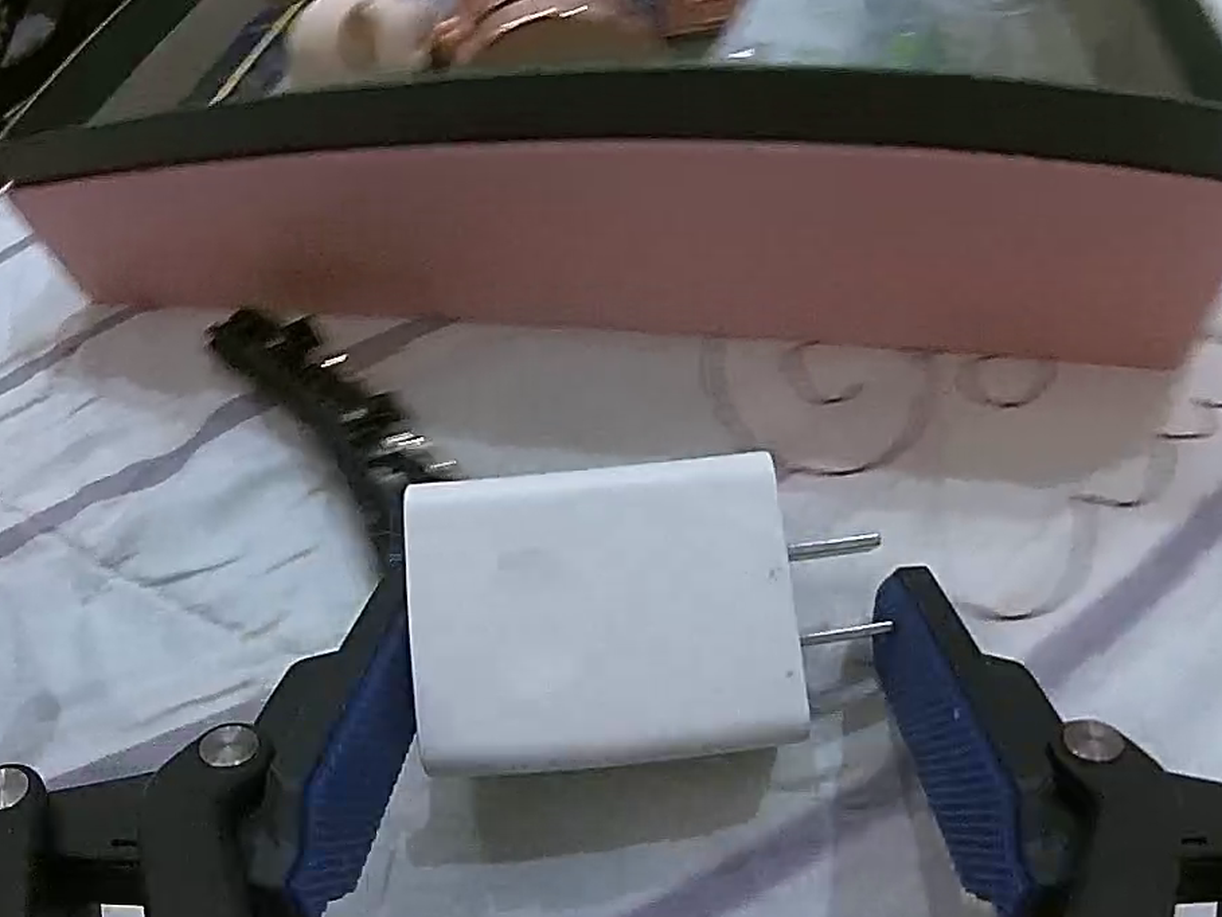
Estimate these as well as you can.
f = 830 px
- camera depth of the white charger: 3.8 in
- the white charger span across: 1.9 in
